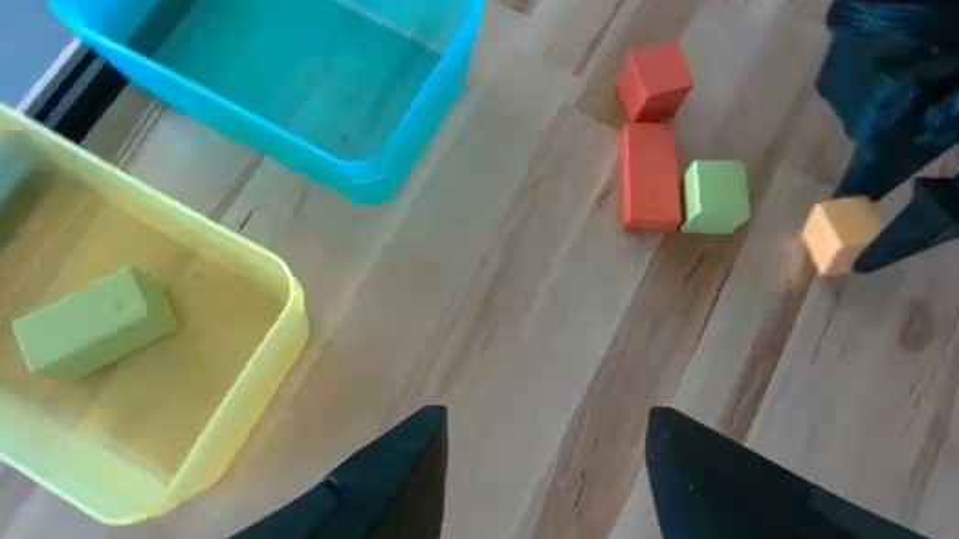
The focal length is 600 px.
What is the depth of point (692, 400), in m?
0.31
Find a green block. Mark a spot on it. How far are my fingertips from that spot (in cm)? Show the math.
Where the fingertips would meet: at (557, 437), depth ≈ 11.0 cm
Green block: at (92, 327), depth ≈ 28.1 cm
Forward = object depth - fingertip depth = 28.1 - 11.0 = 17.1 cm
Right of the fingertips ≈ -20.6 cm
Down from the fingertips ≈ -2.2 cm
Distance = sqrt(forward^2 + right^2 + down^2) = sqrt(17.1^2 + (-20.6)^2 + (-2.2)^2) = 26.9 cm
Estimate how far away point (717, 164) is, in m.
0.32
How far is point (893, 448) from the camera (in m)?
0.31
